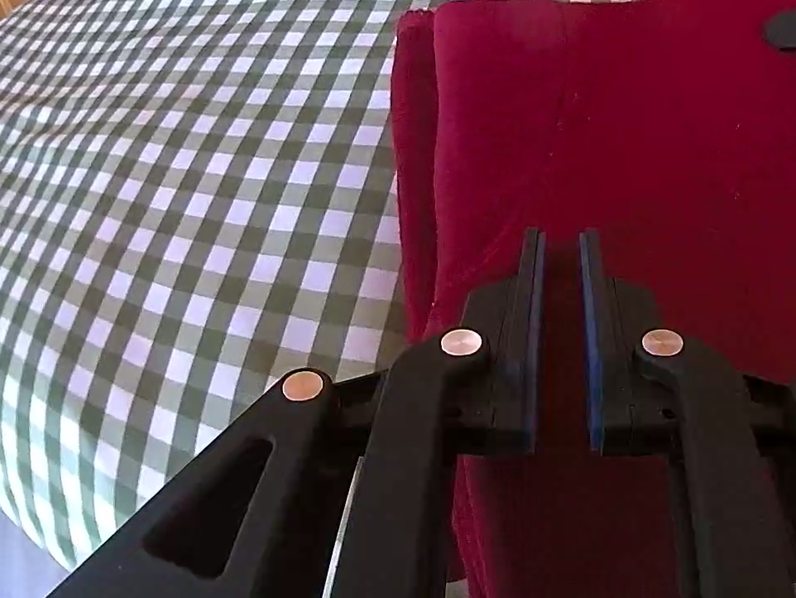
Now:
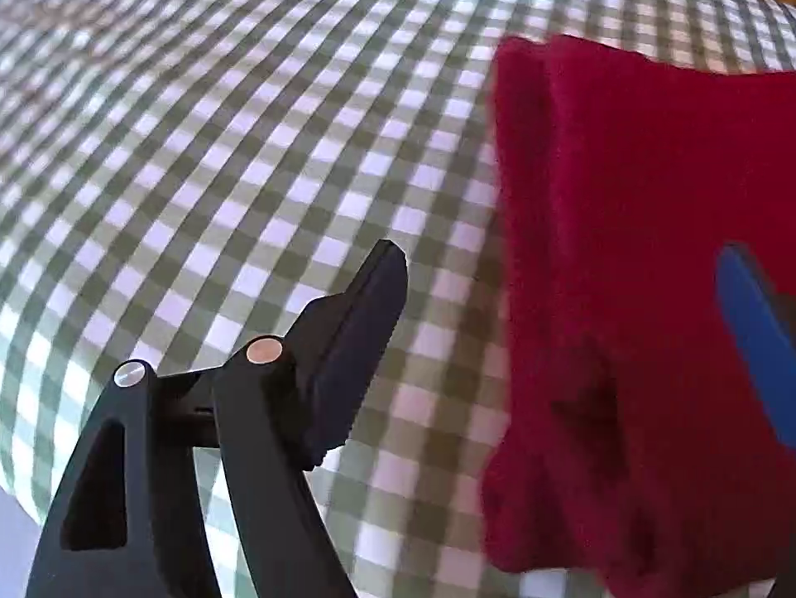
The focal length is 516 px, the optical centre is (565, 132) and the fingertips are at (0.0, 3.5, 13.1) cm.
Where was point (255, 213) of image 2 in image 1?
[198, 244]
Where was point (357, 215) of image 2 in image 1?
[287, 227]
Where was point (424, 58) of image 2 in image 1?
[349, 55]
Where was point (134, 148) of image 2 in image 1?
[93, 207]
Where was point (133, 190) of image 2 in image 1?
[95, 246]
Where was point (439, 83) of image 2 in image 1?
[363, 77]
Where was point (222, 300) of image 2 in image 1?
[176, 333]
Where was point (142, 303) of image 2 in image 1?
[112, 350]
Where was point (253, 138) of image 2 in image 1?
[193, 172]
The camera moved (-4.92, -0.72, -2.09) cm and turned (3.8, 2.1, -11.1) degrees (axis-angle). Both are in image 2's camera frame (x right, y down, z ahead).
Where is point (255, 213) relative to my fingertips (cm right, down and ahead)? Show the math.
Same point in image 1: (198, 244)
Lens distortion: too large to triangulate
Depth ≈ 21.9 cm
Right of the camera ≈ -15.3 cm
Down from the camera ≈ 4.0 cm
Offset = (right, down, depth) - fingertips = (-15.3, 4.0, 21.9) - (0.0, 3.5, 13.1) = (-15.3, 0.5, 8.8) cm
Between the fingers? no
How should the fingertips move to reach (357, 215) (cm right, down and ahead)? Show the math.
Same point in image 1: (287, 227)
Lens distortion: too large to triangulate
Depth ≈ 23.4 cm
Right of the camera ≈ -10.1 cm
Down from the camera ≈ 4.1 cm
Offset = (right, down, depth) - fingertips = (-10.1, 4.1, 23.4) - (0.0, 3.5, 13.1) = (-10.1, 0.6, 10.3) cm
Between the fingers? no
